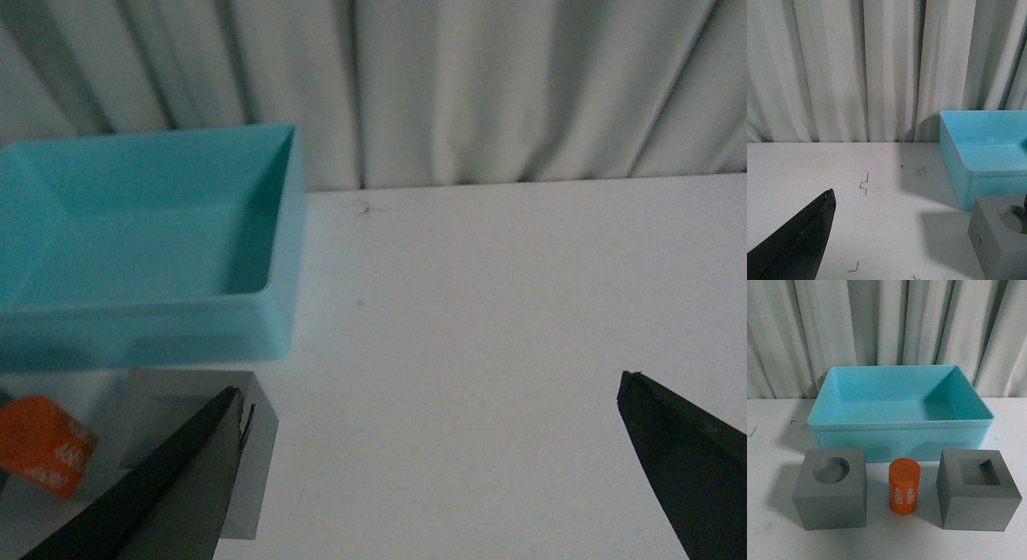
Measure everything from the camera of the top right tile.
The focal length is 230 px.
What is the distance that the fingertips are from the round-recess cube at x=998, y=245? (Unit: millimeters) 231 mm
